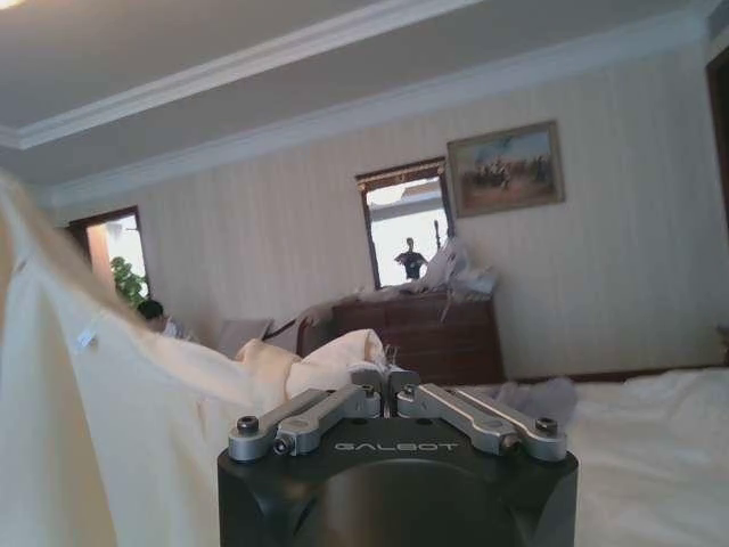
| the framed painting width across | 81 cm |
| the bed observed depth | 98 cm |
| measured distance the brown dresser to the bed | 222 cm |
